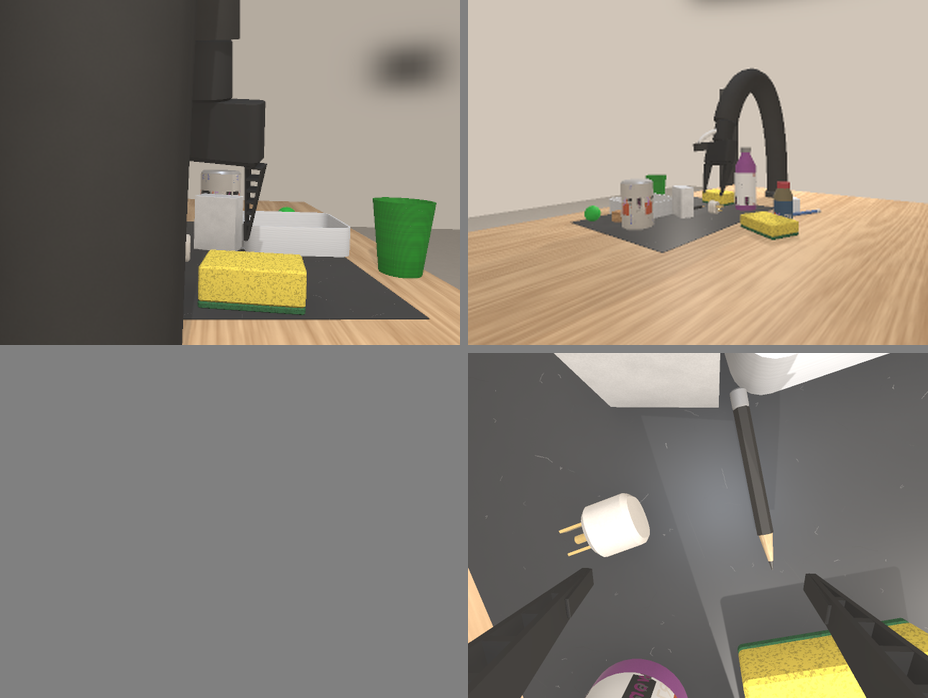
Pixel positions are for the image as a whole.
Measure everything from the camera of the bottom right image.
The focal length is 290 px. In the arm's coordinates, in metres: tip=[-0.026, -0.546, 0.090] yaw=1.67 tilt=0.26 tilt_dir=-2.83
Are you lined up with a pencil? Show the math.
Pencil: at (752, 470)
Where the gripper would land: (703, 560)
Offset right in the picture ≈ 0.026 m
Offset up in the picture ≈ 0.053 m
Picture right, in the arm's axes = (cos(yaw), sin(yaw)) = (cos(1.67), sin(1.67)) = (-0.099, 0.995)
Picture up, in the arm's axes = (-sin(yaw), cos(yaw)) = (-0.995, -0.099)
Move = offset right × picture right + offset up × picture up = 0.026 × (-0.099, 0.995) + 0.053 × (-0.995, -0.099) = (-0.055, 0.021) m
Goal = tip + move = (-0.026, -0.546) + (-0.055, 0.021) = (-0.081, -0.525) m
Length of the move = √((-0.055)² + 0.021²) = 0.059 m
Lined up (within 0.02 m)? 0.059 ≥ 0.02, so no
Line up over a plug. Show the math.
Plug: at (611, 525)
Where the gripper would land: (703, 560)
Offset right in the picture ≈ -0.043 m
Offset up in the picture ≈ 0.021 m
Picture right, in the arm's axes = (cos(yaw), sin(yaw)) = (cos(1.67), sin(1.67)) = (-0.099, 0.995)
Picture up, in the arm's axes = (-sin(yaw), cos(yaw)) = (-0.995, -0.099)
Move = offset right × picture right + offset up × picture up = -0.043 × (-0.099, 0.995) + 0.021 × (-0.995, -0.099) = (-0.017, -0.045) m
Goal = tip + move = (-0.026, -0.546) + (-0.017, -0.045) = (-0.043, -0.591) m
Length of the move = √((-0.017)² + (-0.045)²) = 0.048 m
Lined up already (within 0.02 m)? 0.048 ≥ 0.02, so no
